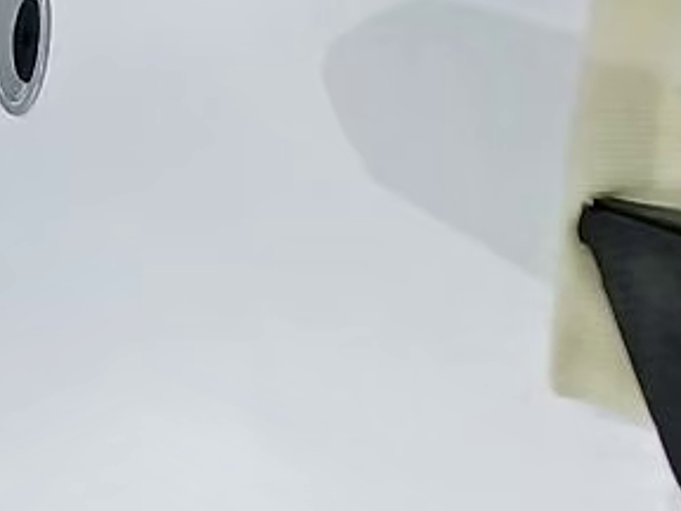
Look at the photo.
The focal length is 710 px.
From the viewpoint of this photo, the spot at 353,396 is 142 mm away.
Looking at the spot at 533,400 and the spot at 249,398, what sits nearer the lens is the spot at 533,400.
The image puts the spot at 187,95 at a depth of 178 mm.
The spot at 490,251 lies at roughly 117 mm from the camera.
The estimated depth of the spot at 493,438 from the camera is 119 mm.
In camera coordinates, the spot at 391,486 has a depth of 136 mm.
